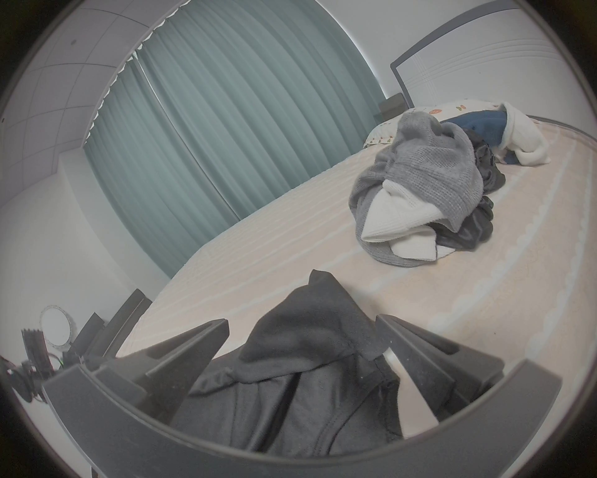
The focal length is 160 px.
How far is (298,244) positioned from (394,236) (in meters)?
0.226

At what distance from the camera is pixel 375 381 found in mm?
87

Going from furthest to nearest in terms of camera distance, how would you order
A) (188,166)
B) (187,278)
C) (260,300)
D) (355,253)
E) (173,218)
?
1. (173,218)
2. (188,166)
3. (187,278)
4. (260,300)
5. (355,253)

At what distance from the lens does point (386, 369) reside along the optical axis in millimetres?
92

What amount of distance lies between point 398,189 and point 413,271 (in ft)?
0.303

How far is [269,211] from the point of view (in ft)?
2.789

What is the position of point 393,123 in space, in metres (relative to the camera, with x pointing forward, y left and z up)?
(0.632, -0.484, 0.587)

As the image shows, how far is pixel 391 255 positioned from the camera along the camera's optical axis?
17.8cm

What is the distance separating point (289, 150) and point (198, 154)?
2.785 feet

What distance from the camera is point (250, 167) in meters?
1.320

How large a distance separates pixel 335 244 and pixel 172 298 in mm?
732

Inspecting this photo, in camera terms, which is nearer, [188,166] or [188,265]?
[188,265]

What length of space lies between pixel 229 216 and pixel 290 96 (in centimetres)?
122.5

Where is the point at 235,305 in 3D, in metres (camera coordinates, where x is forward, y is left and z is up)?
(0.295, 0.124, -0.131)

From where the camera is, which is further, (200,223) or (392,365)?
(200,223)

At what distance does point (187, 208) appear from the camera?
1517mm

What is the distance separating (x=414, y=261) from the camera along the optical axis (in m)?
0.156

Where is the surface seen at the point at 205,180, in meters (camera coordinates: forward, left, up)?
(1.364, 0.885, 0.563)

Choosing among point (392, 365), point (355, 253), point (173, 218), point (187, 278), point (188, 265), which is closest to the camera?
point (392, 365)

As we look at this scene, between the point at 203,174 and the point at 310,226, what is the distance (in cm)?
143.4

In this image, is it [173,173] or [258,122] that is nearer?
[258,122]

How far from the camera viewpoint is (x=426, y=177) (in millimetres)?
123

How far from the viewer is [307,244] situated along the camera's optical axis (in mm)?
339
